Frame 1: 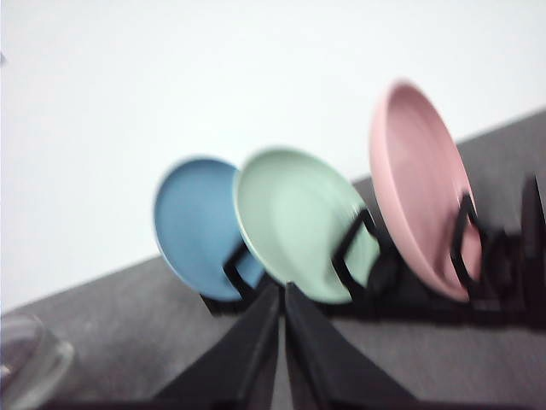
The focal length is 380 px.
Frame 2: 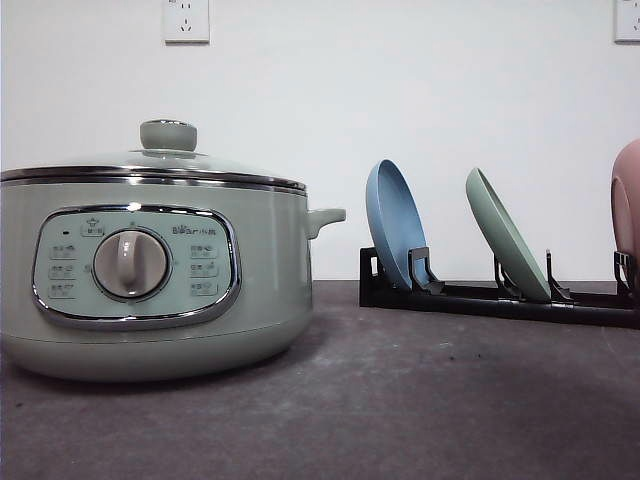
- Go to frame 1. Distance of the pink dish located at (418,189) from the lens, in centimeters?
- 39.1 cm
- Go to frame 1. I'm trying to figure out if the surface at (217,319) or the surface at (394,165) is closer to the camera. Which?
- the surface at (394,165)
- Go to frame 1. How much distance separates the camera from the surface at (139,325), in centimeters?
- 61.3 cm
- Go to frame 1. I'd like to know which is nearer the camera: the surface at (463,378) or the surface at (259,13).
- the surface at (463,378)
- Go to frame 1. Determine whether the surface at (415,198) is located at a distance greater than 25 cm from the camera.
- yes
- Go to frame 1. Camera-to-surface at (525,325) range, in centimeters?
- 31.8 cm
